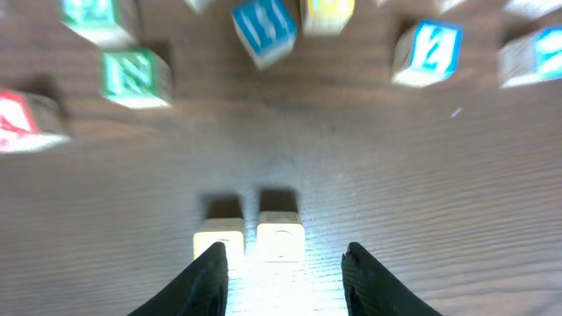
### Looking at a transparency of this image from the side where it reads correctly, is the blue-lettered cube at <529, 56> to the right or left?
Right.

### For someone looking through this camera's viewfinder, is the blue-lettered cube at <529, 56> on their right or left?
Right.

